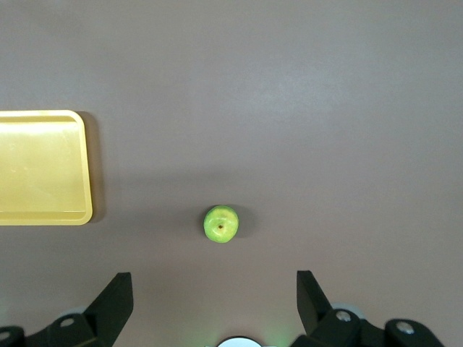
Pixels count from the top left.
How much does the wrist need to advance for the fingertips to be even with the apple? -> 42.8 cm
